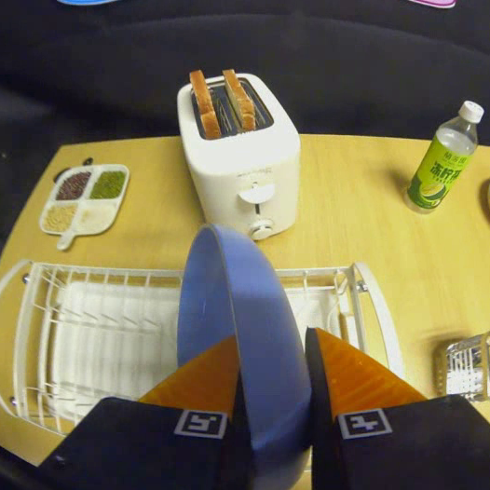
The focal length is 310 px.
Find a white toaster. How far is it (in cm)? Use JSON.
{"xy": [240, 159], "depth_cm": 29.6}
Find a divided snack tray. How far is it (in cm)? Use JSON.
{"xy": [85, 199], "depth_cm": 43.4}
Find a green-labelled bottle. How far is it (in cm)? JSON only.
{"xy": [443, 162], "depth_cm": 37.2}
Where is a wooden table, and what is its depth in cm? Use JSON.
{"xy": [364, 238], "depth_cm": 42.8}
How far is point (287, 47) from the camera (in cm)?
46.8
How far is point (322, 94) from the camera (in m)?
0.563
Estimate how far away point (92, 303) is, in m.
0.332
